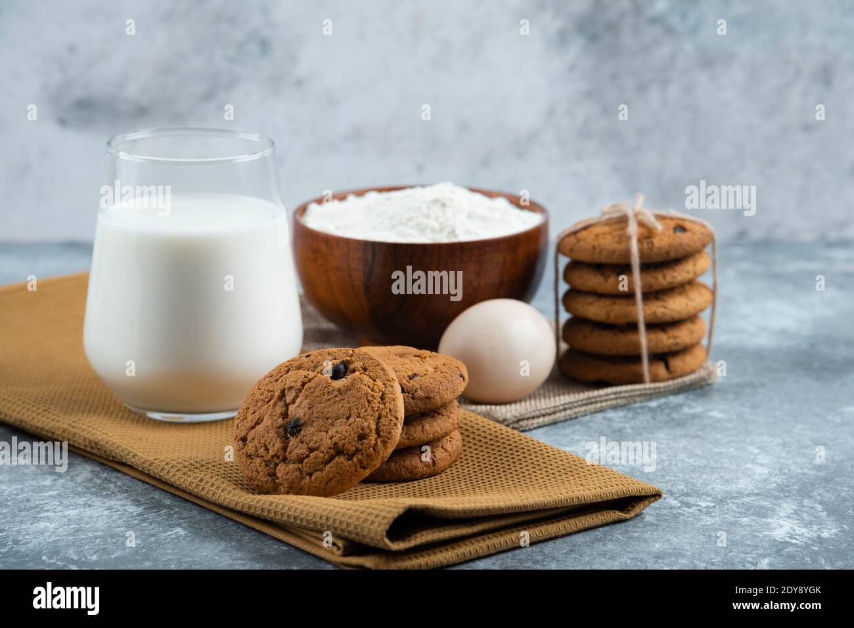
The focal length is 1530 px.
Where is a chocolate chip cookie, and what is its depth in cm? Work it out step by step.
Pixel: (318, 422)
Opposite edges: (238, 465), (395, 381)
Apparent span = √((395 - 238)² + (465 - 381)²) = 178 px
True span ≈ 7.2 cm
Depth = focal length × true span / apparent span = 1530 × 7.2 / 178 = 61.9 cm
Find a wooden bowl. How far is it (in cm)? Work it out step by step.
Pixel: (409, 315)
Opposite edges: (303, 284), (544, 266)
Apparent span = √((544 - 303)² + (284 - 266)²) = 242 px
True span ≈ 12.2 cm
Depth = focal length × true span / apparent span = 1530 × 12.2 / 242 = 77.1 cm
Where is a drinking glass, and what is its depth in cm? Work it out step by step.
Pixel: (190, 274)
Opposite edges: (182, 420), (196, 130)
Apparent span = √((196 - 182)² + (420 - 130)²) = 290 px
True span ≈ 12.8 cm
Depth = focal length × true span / apparent span = 1530 × 12.8 / 290 = 67.5 cm
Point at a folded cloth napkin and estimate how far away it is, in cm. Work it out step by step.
Pixel: (543, 397)
Opposite edges: (304, 346), (707, 384)
Apparent span = √((707 - 304)² + (384 - 346)²) = 405 px
True span ≈ 19.5 cm
Depth = focal length × true span / apparent span = 1530 × 19.5 / 405 = 73.7 cm
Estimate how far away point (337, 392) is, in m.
0.615
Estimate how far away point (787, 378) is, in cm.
77.4
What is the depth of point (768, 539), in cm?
60.2
